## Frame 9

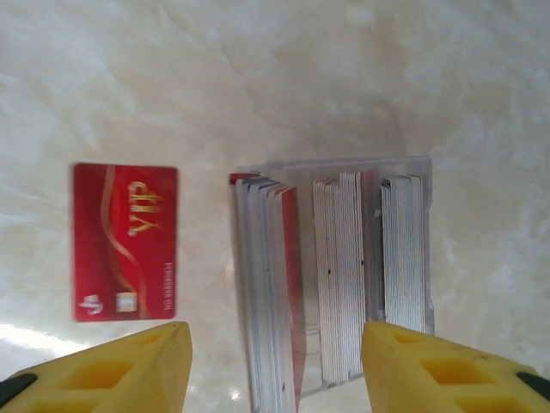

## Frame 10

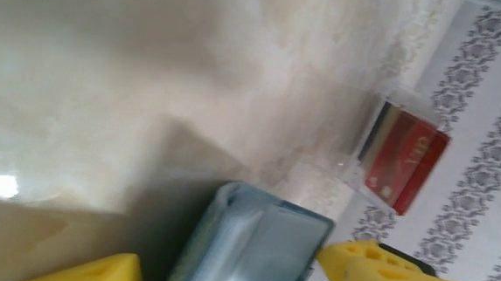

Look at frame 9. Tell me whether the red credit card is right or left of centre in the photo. Left.
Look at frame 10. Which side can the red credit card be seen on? Right.
